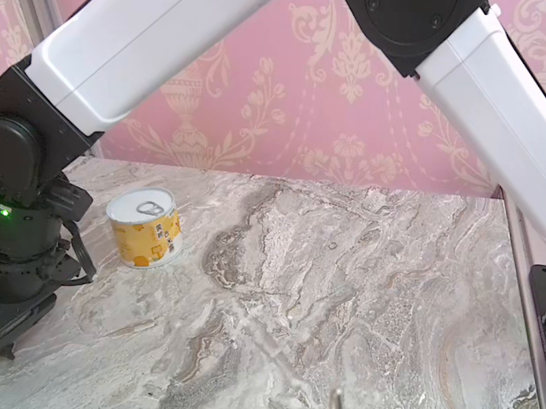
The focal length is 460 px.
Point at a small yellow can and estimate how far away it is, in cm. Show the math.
Pixel: (143, 213)
Opposite edges: (135, 189), (159, 265)
Span in the image = √((159 − 135)² + (265 − 189)²) = 80 px
Physical span ≈ 9.1 cm
Depth = focal length × physical span / span in the image = 460 × 9.1 / 80 = 52.3 cm
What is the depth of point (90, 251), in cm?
57.1
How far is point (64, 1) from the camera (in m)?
0.70
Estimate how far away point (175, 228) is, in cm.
55.6
